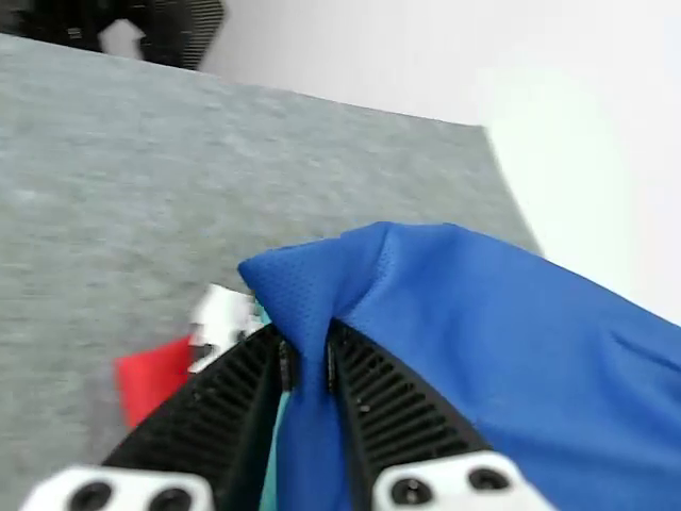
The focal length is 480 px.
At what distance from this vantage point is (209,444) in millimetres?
85

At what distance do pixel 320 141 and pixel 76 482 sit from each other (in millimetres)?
365

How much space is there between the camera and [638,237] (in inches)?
17.84

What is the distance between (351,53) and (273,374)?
704 millimetres

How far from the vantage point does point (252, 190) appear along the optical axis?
343 mm

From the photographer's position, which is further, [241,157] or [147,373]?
[241,157]

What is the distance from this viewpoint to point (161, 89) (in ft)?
1.159

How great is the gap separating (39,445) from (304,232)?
0.658ft

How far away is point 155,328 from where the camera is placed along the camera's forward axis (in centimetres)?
25.4

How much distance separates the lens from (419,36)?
2.083 ft

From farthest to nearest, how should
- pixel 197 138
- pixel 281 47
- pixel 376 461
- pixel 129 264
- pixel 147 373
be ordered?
pixel 281 47, pixel 197 138, pixel 129 264, pixel 147 373, pixel 376 461

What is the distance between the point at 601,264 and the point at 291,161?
32.6 centimetres

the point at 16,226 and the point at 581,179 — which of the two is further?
the point at 581,179

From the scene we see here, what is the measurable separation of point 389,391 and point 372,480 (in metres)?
0.023

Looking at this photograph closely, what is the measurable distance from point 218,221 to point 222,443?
0.786ft

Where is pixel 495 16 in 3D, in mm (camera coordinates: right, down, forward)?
(189, -264, 551)

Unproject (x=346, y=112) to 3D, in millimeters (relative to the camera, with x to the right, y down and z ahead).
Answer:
(17, -130, 456)

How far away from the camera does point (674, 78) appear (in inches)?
16.59

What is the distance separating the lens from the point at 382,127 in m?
0.473

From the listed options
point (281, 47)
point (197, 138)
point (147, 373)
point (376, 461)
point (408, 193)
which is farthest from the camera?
point (281, 47)

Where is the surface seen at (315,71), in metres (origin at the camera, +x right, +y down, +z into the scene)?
(-0.020, -0.295, 0.803)

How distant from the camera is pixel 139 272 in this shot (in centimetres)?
26.8

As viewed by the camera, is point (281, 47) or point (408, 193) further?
point (281, 47)
